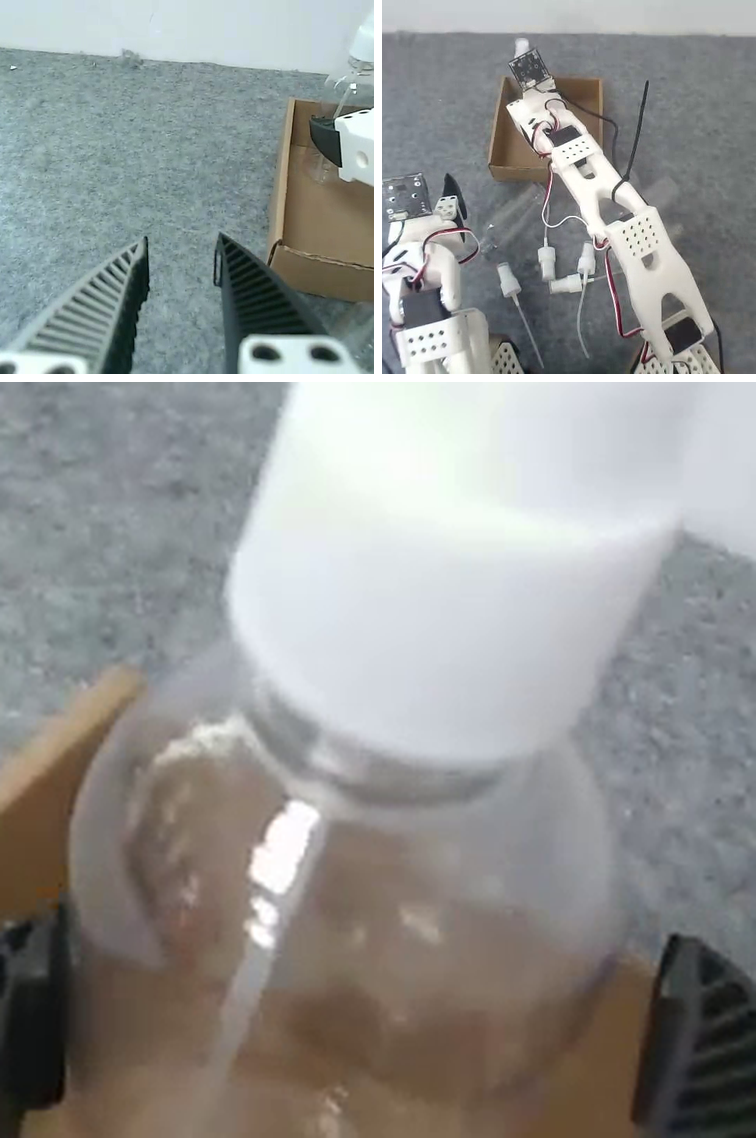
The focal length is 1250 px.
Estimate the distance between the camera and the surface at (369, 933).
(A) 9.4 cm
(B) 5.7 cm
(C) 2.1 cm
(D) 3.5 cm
(A) 9.4 cm
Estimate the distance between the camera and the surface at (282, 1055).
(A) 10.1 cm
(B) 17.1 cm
(A) 10.1 cm
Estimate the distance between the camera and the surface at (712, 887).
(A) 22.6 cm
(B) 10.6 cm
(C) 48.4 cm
(A) 22.6 cm
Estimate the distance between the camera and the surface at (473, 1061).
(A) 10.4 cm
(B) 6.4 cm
(A) 10.4 cm
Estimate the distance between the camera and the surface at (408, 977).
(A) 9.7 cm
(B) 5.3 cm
(A) 9.7 cm
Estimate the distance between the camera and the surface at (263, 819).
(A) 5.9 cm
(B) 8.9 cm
(B) 8.9 cm
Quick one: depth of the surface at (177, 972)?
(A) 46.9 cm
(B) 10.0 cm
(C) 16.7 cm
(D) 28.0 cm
(B) 10.0 cm
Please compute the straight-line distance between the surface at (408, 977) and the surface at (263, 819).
1.8 cm.
